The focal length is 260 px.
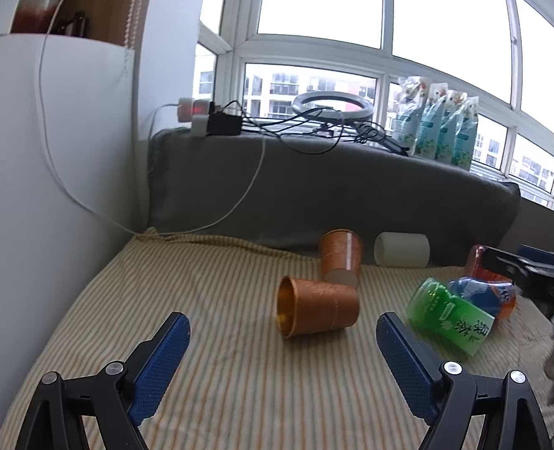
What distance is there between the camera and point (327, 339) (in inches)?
11.25

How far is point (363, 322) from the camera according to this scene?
314 millimetres

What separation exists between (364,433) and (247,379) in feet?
0.424

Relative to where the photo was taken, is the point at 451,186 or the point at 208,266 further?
the point at 451,186

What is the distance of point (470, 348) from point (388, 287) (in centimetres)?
18.0

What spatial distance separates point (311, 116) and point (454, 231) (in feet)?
1.544

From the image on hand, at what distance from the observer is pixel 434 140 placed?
57.6cm

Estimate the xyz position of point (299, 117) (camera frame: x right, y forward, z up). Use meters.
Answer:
(0.064, 0.706, 0.316)

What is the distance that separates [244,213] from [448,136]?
0.585 m

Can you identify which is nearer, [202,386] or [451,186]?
[202,386]

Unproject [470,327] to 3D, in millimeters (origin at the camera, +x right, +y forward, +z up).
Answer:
(235, 230, -120)

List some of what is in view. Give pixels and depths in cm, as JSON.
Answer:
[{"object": "copper-orange paper cup", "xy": [317, 311], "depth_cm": 26.0}]

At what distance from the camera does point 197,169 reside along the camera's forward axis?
471 mm

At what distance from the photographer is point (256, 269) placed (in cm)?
41.4

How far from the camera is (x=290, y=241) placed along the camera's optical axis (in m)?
0.491

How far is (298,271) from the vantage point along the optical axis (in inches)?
16.76

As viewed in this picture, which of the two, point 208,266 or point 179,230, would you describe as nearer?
point 208,266

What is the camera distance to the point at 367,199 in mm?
463
